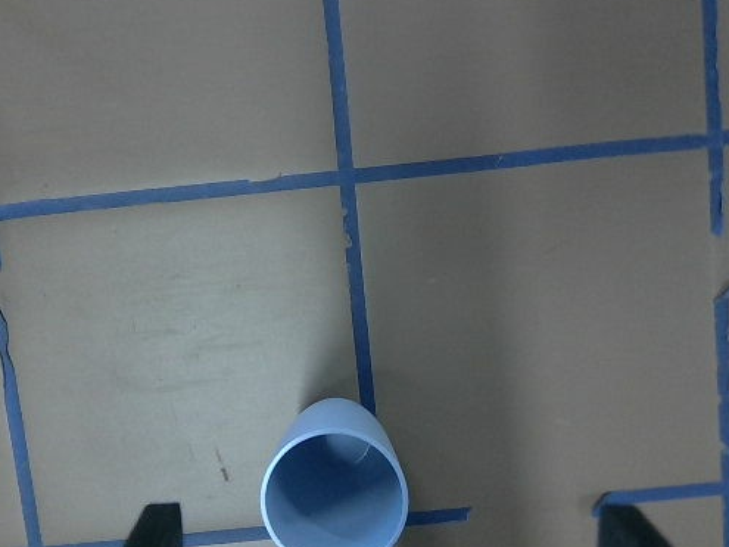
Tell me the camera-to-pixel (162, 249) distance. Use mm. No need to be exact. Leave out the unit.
452
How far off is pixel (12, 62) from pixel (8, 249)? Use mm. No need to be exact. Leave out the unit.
123
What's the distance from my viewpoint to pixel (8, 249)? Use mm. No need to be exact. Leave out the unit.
449
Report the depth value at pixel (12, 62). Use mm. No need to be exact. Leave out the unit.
435
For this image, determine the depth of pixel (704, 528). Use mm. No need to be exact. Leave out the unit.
483
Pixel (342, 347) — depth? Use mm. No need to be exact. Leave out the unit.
463
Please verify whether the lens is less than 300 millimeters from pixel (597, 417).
No
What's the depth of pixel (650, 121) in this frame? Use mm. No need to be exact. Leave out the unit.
450
